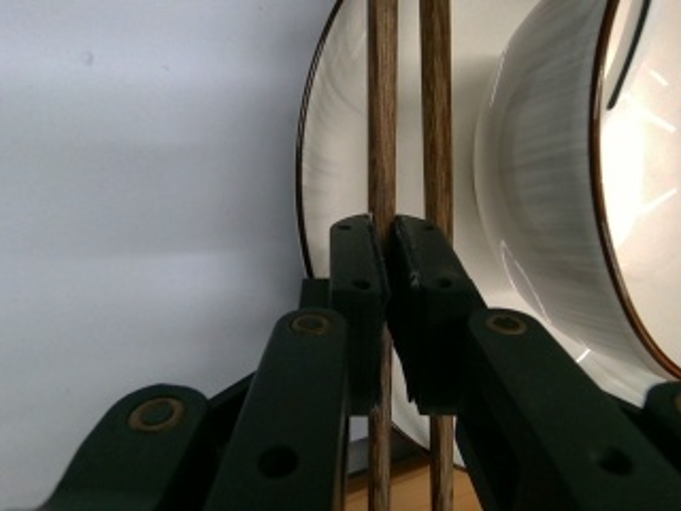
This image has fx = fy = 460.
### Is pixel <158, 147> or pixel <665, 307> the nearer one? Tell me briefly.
pixel <158, 147>

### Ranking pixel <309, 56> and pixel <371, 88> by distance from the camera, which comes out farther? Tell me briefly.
That would be pixel <309, 56>.

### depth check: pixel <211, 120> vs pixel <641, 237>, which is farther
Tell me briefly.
Pixel <641, 237>, by depth.

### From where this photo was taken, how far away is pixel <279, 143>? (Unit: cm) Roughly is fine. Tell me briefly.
About 13 cm.

